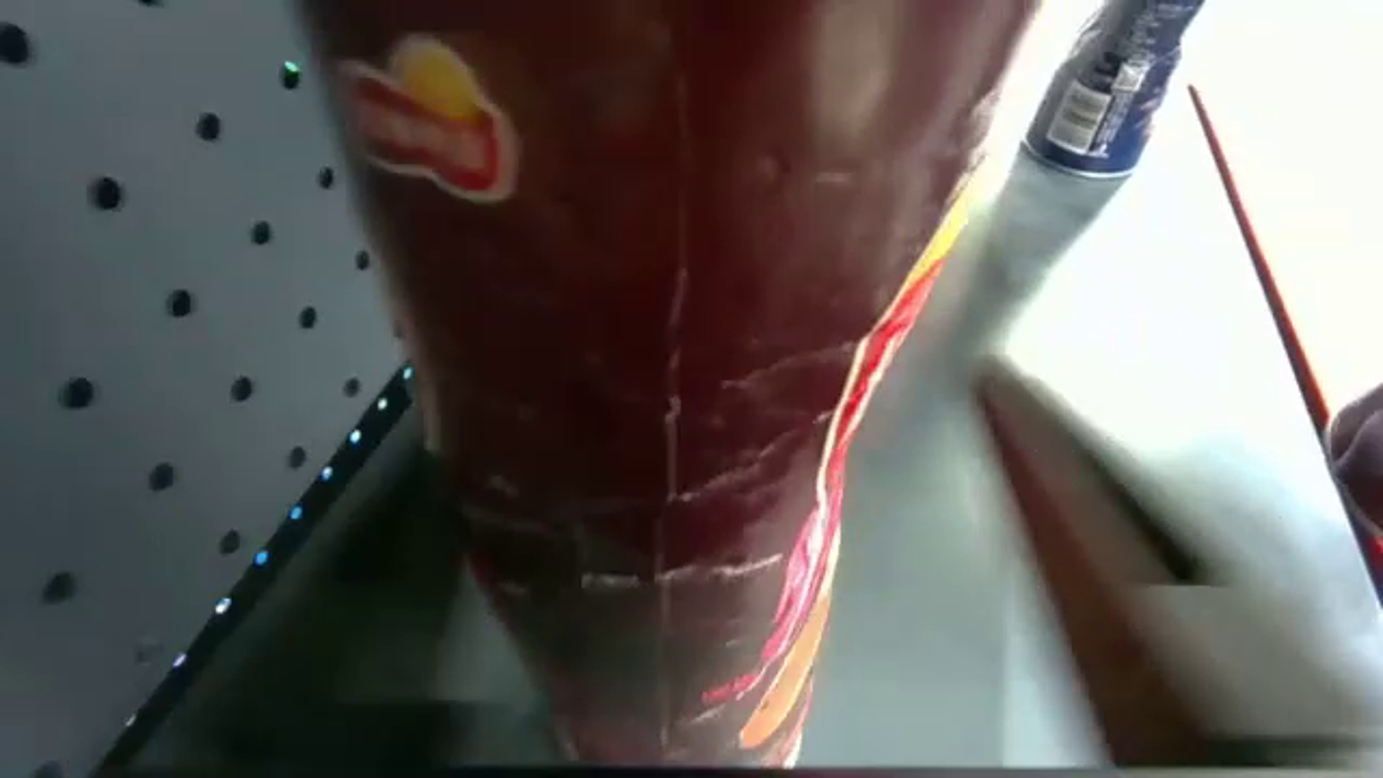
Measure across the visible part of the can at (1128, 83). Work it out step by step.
Actual size ≈ 5.3 cm
Edge pixels: (1071, 55), (1161, 100)
Apparent size = sqrt((1161 - 1071)^2 + (100 - 55)^2) = 101 px
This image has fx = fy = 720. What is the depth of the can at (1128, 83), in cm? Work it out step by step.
Distance from the camera = focal length * actual size / apparent size = 720 * 5.3 / 101 = 37.8 cm
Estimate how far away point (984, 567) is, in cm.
23.7
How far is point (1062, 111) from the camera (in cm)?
38.2
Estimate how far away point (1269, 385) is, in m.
0.294
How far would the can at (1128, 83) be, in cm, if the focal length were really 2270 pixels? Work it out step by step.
Distance from the camera = focal length * actual size / apparent size = 2270 * 5.3 / 101 = 119.1 cm
